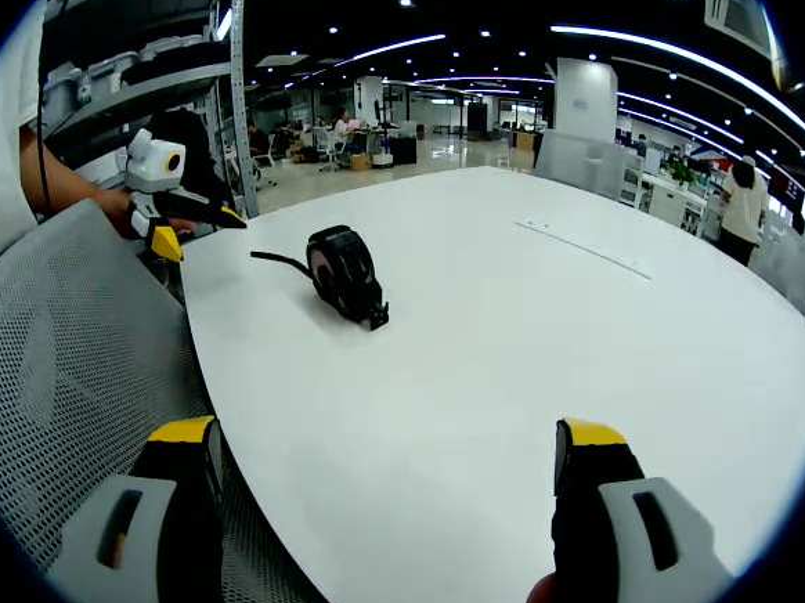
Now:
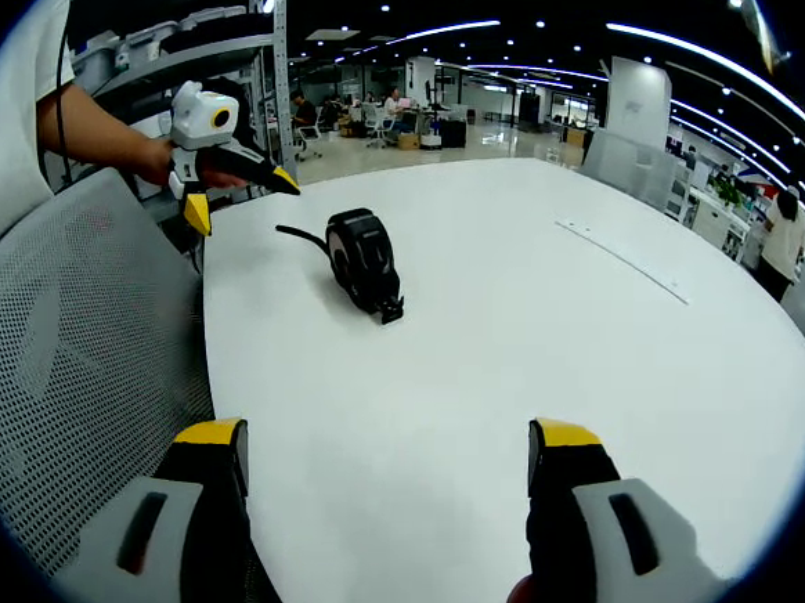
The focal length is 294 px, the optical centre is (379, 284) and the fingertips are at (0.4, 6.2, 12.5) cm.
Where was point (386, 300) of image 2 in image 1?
[372, 307]
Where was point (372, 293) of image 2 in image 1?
[359, 302]
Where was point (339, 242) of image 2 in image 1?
[322, 258]
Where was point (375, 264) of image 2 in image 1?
[359, 275]
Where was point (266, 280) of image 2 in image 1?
[248, 301]
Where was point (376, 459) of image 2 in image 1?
[376, 464]
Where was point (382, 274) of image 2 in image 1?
[365, 284]
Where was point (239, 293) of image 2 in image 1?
[224, 316]
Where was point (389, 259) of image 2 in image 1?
[370, 269]
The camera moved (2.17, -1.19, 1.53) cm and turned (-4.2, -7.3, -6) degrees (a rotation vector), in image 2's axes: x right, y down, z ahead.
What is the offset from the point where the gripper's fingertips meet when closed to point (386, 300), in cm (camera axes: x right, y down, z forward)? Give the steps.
In image 1: (372, 307)
Lens distortion: small
With the camera's turn undone = (372, 307) rotated by (4.2, 7.3, 6) degrees = (408, 287)
Disparity in x = 408 - 386 = 22 px
Pixels from centre = 408 - 379 = 29 px
Depth = (focal length · move right - pixels from centre · move ahead) / disparity = (294 · 2.17 - 29 · 1.53) / 22 = (637.98 - 44.37) / 22 = 593.61 / 22 = 27.0 cm
Right of the camera = (x - centre x) · depth / focal length = (386 - 379) · 27.0 / 294 = 0.6 cm
Down from the camera = (y - centre y) · depth / focal length = (300 - 284) · 27.0 / 294 = 1.5 cm
From the fingertips = (right, down, depth) - fingertips = (0.6, 1.5, 27.0) - (0.4, 6.2, 12.5) = (0.2, -4.7, 14.5) cm
Between the fingers? no
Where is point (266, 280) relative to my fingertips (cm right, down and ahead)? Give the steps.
In image 1: (248, 301)
Lens distortion: too large to triangulate
Depth by eye ≈ 34.2 cm
Right of the camera ≈ -13.9 cm
Down from the camera ≈ -0.5 cm
From the fingertips = (right, down, depth) - fingertips = (-13.9, -0.5, 34.2) - (0.4, 6.2, 12.5) = (-14.3, -6.7, 21.7) cm
Between the fingers? no
